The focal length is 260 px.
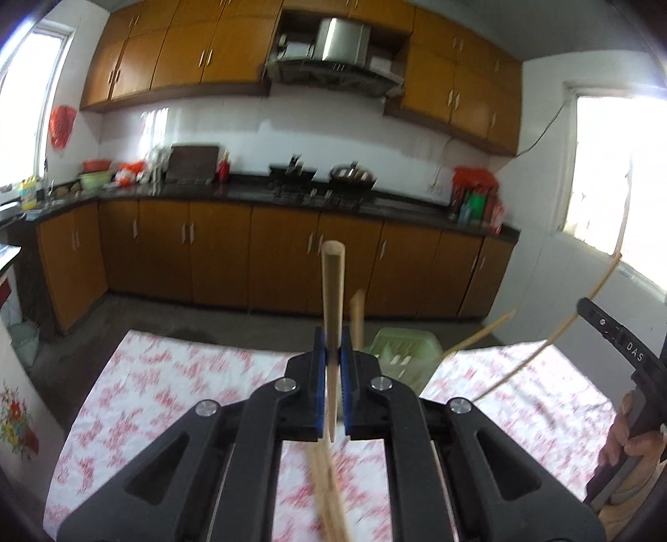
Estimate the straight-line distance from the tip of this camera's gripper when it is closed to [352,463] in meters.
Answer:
0.274

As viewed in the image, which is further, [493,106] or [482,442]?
[493,106]

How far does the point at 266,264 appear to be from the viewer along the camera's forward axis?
1452 millimetres

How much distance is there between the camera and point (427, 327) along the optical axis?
175.1 cm

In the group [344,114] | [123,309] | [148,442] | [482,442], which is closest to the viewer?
[482,442]

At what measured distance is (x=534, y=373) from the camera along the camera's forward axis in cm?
48.3

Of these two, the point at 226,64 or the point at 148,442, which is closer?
the point at 148,442

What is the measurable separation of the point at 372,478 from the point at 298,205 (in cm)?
127.8

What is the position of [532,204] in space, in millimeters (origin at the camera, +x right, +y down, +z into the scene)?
(1515, -509, 1445)

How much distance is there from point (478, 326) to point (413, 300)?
0.750 metres

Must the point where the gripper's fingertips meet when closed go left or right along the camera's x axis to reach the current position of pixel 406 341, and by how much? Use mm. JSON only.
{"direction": "right", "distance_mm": 109}

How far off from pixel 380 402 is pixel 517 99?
2.493m

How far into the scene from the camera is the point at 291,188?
1.527 m

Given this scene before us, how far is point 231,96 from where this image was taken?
57.94 inches

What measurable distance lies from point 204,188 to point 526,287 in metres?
2.342

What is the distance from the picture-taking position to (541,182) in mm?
1339

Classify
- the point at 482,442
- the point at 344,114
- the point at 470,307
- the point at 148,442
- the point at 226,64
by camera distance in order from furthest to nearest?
the point at 470,307 > the point at 344,114 > the point at 226,64 > the point at 148,442 > the point at 482,442

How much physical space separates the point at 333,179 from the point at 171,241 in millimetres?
1071

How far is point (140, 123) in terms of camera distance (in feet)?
4.583

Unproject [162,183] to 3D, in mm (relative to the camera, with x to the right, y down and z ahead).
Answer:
(-1231, -641, 1482)

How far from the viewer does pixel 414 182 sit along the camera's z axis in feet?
6.305

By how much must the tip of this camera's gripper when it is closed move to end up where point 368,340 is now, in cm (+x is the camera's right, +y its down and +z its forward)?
(22.4, 38.3, 137.7)

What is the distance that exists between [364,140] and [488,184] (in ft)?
3.580

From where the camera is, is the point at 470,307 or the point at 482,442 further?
the point at 470,307

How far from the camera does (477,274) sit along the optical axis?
1690 millimetres

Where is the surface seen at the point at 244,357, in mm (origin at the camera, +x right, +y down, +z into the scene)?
(-164, 159, 440)

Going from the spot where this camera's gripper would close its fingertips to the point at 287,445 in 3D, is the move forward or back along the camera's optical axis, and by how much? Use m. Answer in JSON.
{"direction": "forward", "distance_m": 0.162}
